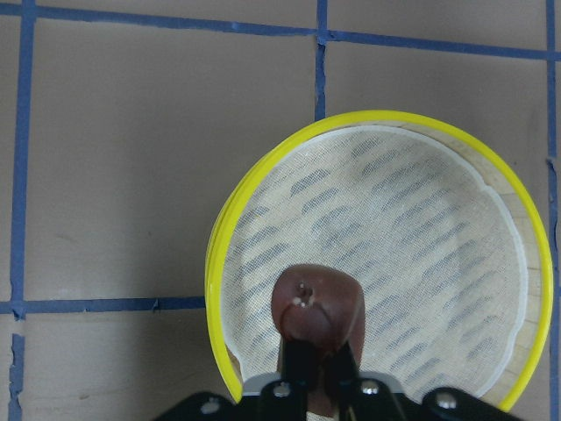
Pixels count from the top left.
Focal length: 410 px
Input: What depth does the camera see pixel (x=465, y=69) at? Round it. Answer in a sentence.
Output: The z-distance from the camera to pixel (x=465, y=69) is 16 inches.
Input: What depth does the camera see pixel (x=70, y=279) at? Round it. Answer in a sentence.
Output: The z-distance from the camera to pixel (x=70, y=279) is 13 inches.
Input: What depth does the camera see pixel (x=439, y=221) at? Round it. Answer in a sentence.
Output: The z-distance from the camera to pixel (x=439, y=221) is 12 inches.
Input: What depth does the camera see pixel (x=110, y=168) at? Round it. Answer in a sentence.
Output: The z-distance from the camera to pixel (x=110, y=168) is 13 inches.
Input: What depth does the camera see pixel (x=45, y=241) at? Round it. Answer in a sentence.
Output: The z-distance from the camera to pixel (x=45, y=241) is 13 inches.
